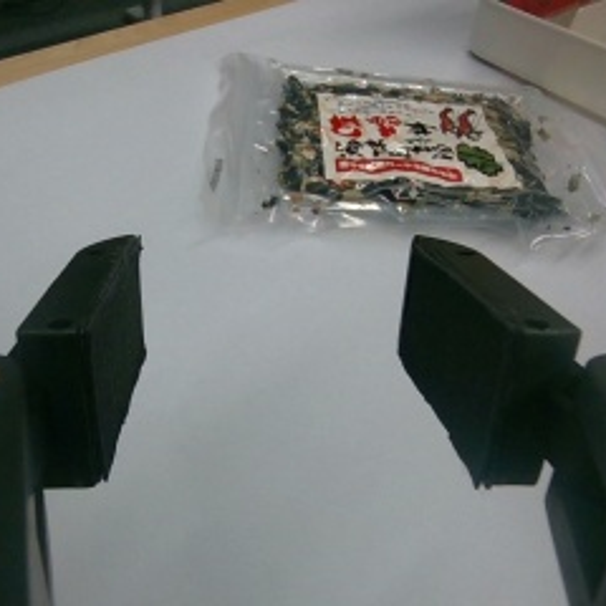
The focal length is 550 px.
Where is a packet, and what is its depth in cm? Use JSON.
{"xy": [344, 147], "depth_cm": 34.7}
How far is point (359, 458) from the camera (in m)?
0.229
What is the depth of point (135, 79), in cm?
41.6
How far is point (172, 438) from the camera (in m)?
0.229
